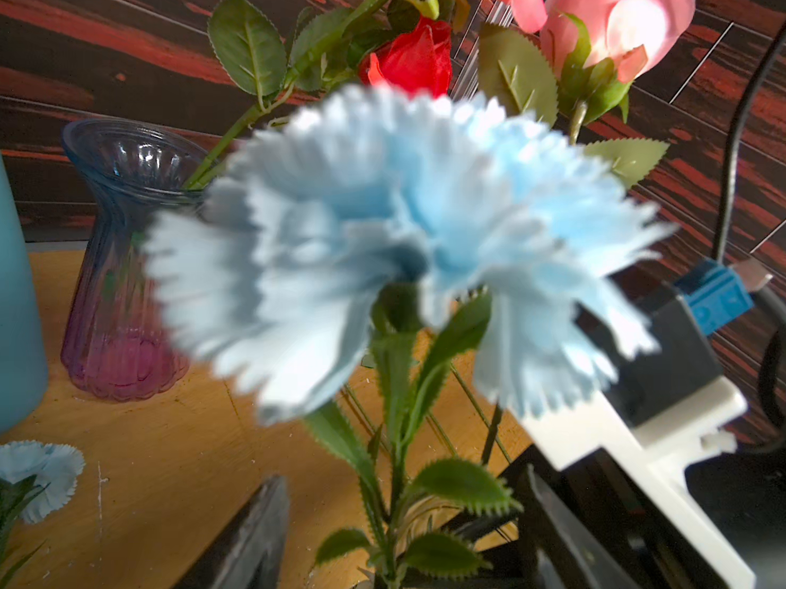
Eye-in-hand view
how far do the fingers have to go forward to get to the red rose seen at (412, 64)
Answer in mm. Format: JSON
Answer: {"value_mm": 133}
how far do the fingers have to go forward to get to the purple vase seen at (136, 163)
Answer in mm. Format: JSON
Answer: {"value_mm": 224}
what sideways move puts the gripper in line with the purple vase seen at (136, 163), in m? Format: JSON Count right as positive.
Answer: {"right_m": -0.20}
